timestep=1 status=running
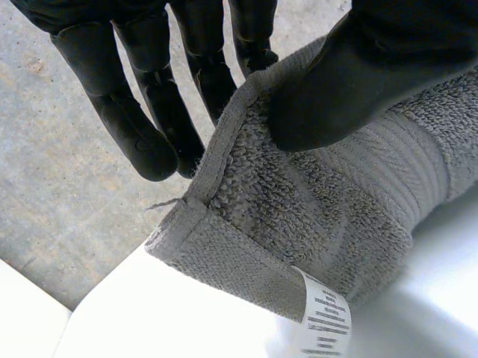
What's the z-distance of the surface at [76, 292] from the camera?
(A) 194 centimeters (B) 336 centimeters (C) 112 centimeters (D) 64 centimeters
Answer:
D
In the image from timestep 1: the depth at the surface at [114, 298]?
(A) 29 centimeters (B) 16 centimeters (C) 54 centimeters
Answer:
C
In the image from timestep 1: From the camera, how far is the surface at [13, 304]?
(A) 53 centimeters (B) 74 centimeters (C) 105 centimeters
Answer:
A
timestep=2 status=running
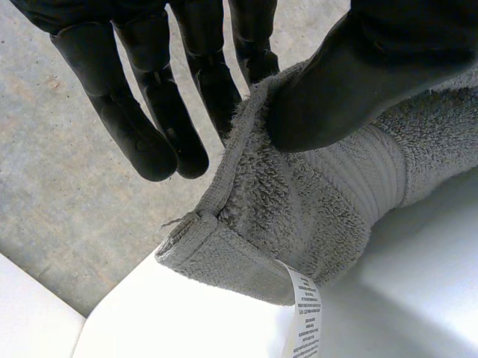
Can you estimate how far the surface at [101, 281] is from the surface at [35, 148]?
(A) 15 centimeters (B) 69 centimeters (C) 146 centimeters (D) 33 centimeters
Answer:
D
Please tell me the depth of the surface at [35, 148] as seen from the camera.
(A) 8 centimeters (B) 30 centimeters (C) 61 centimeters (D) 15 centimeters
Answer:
C
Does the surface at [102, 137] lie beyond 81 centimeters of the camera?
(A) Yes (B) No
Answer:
B
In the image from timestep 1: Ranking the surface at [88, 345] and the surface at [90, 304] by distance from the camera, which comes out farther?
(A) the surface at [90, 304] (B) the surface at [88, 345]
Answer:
A
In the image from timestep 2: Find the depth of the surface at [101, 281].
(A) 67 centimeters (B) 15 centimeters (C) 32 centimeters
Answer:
A
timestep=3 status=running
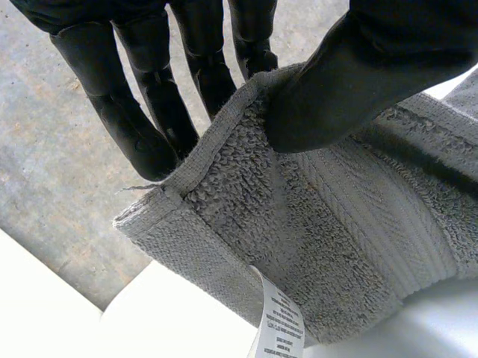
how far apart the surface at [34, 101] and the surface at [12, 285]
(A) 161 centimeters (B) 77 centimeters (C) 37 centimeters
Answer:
C
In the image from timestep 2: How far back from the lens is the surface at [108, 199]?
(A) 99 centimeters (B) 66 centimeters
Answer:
B
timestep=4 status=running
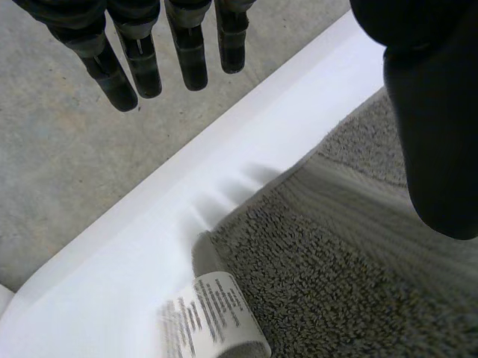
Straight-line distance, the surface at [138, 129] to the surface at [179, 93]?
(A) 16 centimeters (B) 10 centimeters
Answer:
B
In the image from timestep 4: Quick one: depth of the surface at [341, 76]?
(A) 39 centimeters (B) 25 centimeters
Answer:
A
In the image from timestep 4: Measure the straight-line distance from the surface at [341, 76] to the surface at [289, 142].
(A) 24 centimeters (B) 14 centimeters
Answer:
B
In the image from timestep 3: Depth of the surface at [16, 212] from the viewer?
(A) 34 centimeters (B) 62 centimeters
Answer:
B
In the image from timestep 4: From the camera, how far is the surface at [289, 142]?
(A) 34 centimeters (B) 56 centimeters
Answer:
A
